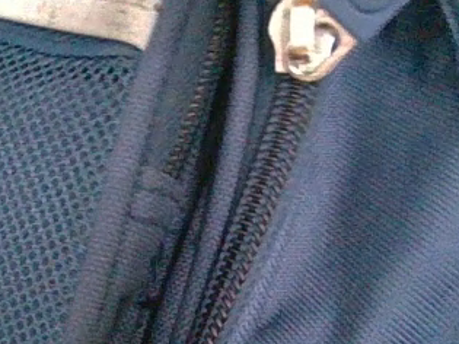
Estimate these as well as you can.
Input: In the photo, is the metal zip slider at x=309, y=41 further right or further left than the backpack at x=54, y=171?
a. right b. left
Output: a
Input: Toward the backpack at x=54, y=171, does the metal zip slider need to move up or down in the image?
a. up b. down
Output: b
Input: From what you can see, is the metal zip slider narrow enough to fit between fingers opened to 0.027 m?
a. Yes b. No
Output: a
